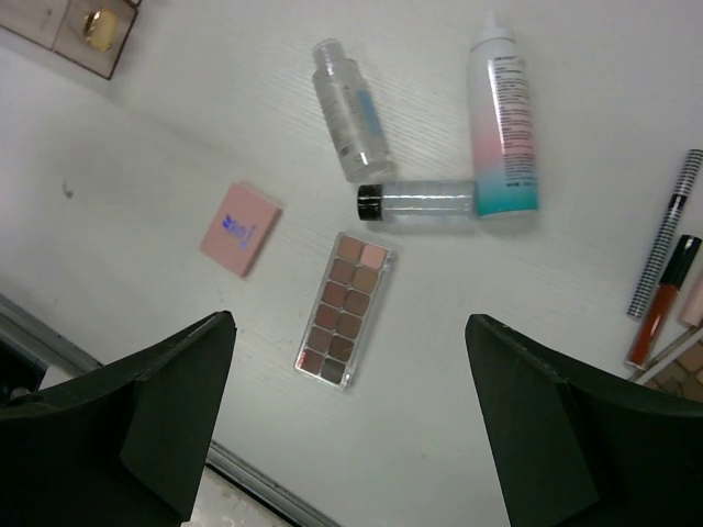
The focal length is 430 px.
> Give me the fingertip distance to the eyeshadow palette at (345, 309). No need to be exact. Don't use digits.
Two hundred twenty-four millimetres
